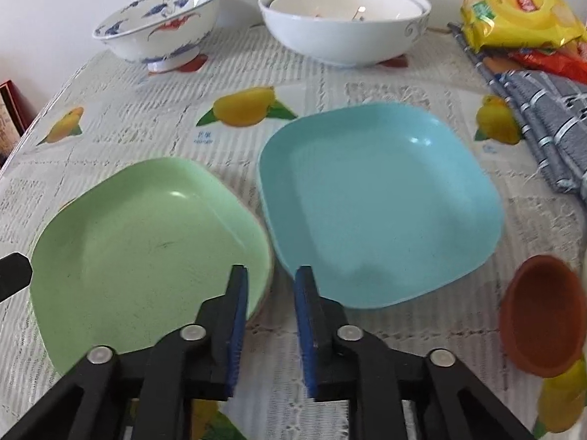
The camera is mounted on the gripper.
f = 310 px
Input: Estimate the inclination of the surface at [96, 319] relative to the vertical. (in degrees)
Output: 79 deg
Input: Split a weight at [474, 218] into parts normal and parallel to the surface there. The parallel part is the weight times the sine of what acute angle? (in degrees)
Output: 45 deg
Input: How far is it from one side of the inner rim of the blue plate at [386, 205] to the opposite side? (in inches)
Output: 5.6 inches
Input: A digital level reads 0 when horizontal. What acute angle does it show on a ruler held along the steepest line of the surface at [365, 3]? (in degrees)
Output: 56 deg
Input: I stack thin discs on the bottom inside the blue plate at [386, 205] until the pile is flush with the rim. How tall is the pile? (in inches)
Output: 0.9 inches
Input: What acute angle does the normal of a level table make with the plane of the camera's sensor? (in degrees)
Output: 58 deg
